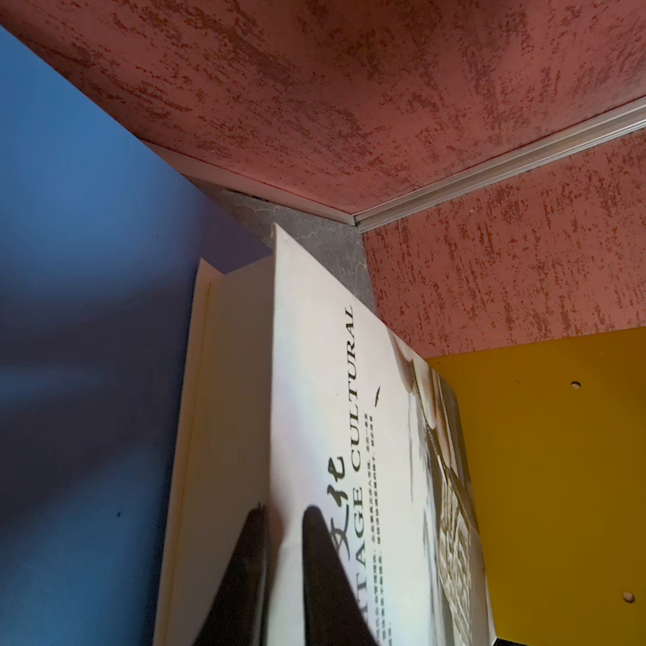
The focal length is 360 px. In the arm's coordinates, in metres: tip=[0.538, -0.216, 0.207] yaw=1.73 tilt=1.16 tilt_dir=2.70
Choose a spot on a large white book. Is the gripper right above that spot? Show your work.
Large white book: at (320, 415)
Going straight down, the gripper lands at: (220, 525)
Gap right in the image ≈ 0.022 m
Gap up in the image ≈ 0.030 m
Image right, in the arm's axes = (cos(yaw), sin(yaw)) = (cos(1.73), sin(1.73)) = (-0.159, 0.987)
Image up, in the arm's axes = (-sin(yaw), cos(yaw)) = (-0.987, -0.159)
Move = gap right × image right + gap up × image up = 0.022 × (-0.159, 0.987) + 0.030 × (-0.987, -0.159) = (-0.033, 0.017) m
Goal = tip + move = (0.538, -0.216) + (-0.033, 0.017) = (0.505, -0.199) m
Distance to move = √((-0.033)² + 0.017²) = 0.037 m
Lined up (within 0.02 m)? 0.037 ≥ 0.02, so no
